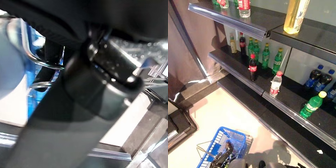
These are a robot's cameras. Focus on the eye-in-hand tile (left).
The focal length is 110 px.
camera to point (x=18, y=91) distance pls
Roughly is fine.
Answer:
57 centimetres
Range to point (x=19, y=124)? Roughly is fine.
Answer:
62 centimetres
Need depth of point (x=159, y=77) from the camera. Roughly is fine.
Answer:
65 centimetres
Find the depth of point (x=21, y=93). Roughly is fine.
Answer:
58 centimetres
